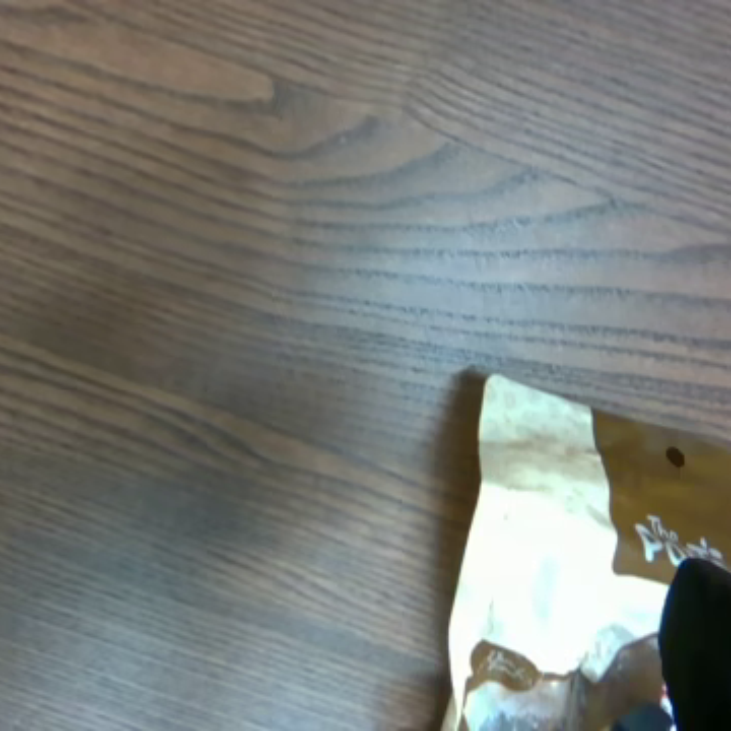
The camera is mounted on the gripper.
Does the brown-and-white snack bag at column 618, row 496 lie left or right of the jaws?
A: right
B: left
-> A
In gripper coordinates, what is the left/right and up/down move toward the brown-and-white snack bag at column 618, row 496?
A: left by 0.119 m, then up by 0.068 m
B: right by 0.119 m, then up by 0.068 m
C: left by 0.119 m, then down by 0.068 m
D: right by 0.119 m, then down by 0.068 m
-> D
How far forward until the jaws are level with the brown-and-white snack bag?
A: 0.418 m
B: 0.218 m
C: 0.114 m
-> C
